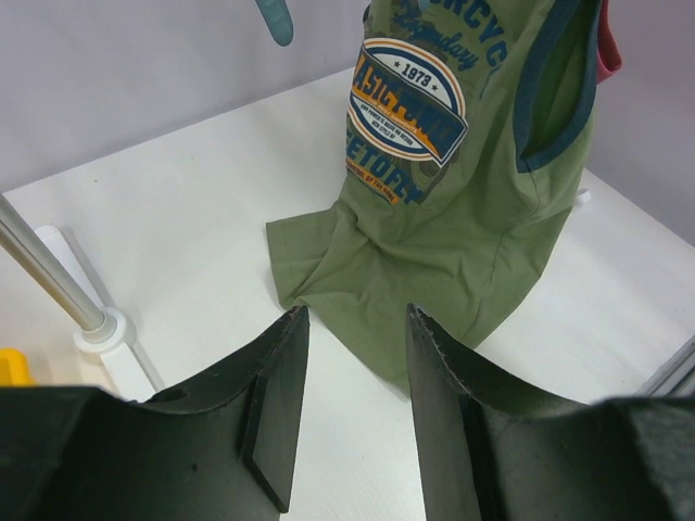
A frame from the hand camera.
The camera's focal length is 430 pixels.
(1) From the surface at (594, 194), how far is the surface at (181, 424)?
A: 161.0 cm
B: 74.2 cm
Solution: B
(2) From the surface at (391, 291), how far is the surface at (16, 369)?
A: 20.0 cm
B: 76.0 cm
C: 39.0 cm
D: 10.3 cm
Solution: C
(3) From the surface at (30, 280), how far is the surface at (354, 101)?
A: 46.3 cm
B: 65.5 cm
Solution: A
